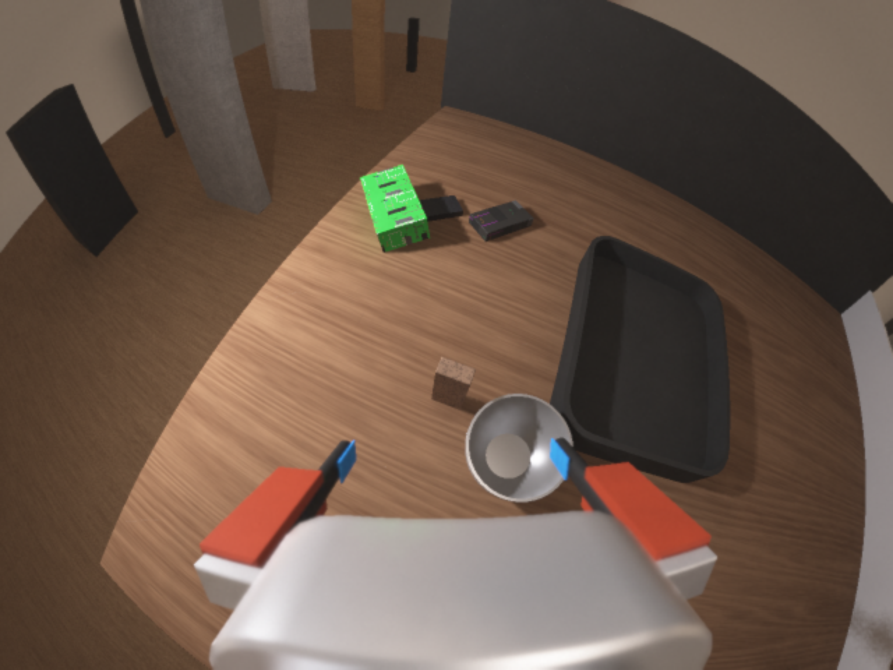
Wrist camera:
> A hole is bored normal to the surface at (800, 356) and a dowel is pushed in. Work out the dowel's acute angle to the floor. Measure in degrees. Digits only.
90
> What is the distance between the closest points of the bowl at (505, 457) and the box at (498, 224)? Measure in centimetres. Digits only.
27.1
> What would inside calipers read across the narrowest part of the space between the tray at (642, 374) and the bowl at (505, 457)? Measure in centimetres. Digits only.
1.0
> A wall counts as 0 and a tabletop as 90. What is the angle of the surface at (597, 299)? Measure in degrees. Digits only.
90
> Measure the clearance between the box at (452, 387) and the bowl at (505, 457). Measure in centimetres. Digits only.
2.1
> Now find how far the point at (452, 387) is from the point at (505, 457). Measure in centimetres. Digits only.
10.5
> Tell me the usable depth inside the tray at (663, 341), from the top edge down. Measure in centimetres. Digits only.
4.2
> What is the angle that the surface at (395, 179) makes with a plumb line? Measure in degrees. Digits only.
80
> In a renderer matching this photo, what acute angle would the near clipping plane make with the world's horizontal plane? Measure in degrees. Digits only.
30
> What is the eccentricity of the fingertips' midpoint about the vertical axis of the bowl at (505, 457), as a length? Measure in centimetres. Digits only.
9.6
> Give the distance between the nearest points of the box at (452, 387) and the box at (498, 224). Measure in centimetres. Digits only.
25.1
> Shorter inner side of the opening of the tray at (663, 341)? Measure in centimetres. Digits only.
24.6
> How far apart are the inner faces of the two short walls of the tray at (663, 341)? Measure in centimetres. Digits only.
31.9
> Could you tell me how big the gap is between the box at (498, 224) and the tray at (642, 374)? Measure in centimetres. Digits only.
10.3
